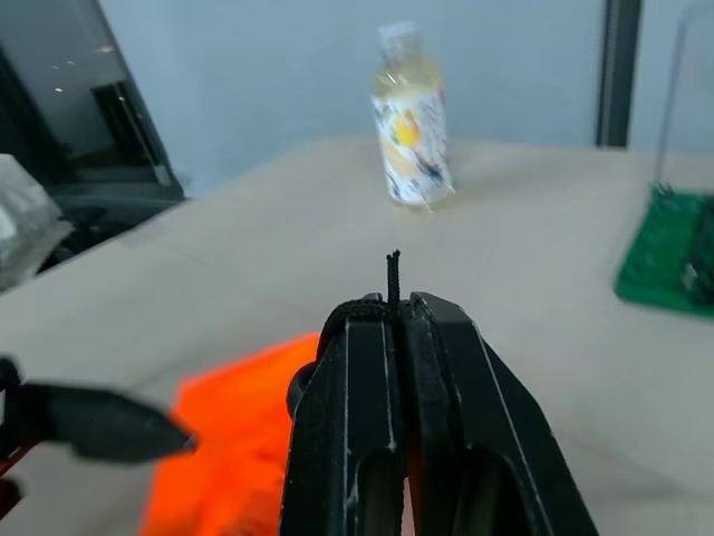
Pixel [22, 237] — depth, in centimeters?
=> 105.1 centimeters.
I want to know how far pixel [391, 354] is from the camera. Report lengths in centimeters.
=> 6.8 centimeters.
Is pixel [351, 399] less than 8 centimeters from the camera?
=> Yes.
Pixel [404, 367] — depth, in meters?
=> 0.072 meters.
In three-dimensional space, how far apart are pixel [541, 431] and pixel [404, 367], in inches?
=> 0.9 inches.
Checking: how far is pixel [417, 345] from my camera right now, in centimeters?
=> 7.2 centimeters.
